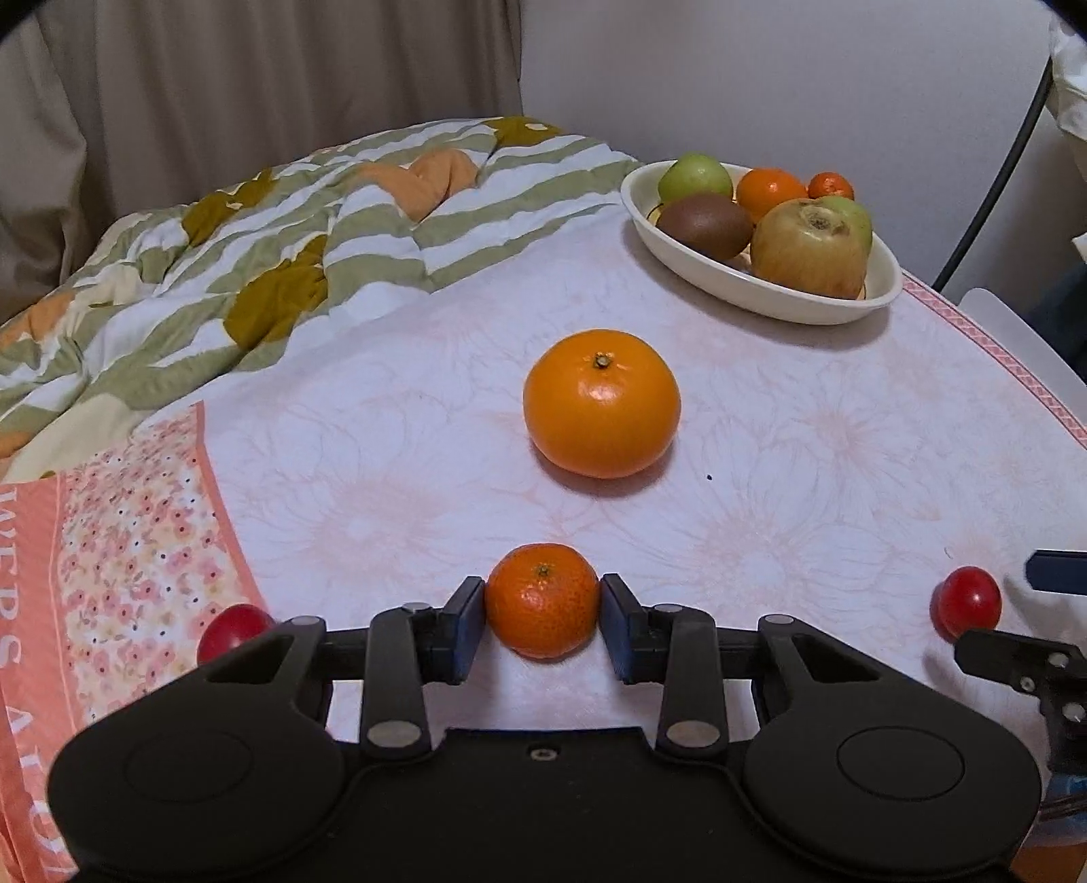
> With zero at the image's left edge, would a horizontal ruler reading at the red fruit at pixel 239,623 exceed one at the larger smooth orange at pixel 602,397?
no
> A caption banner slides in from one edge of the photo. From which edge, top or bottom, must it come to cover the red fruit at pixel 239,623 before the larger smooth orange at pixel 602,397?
bottom
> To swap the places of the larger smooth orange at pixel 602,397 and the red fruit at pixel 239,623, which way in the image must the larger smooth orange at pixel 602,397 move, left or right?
left
